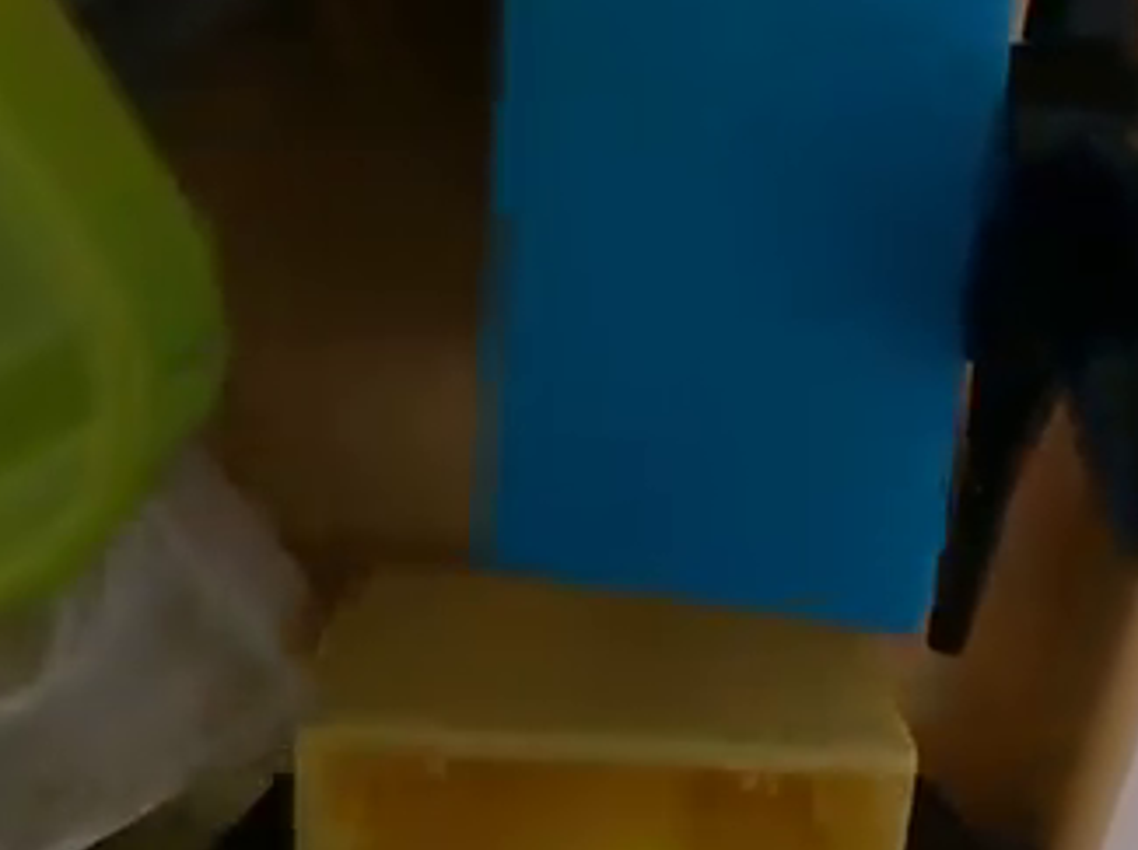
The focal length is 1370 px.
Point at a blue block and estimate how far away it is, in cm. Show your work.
Location: (758, 1)
Endpoints: (499, 198), (971, 227)
Size in pixels = √((971 − 499)² + (227 − 198)²) = 473 px
Real size ≈ 1.8 cm
Depth = focal length × real size ÷ size in pixels = 1370 × 1.8 ÷ 473 = 5.2 cm
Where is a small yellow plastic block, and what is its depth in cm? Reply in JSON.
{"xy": [604, 816], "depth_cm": 7.1}
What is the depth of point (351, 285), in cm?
8.9
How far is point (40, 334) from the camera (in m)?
0.07
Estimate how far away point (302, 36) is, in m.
0.09
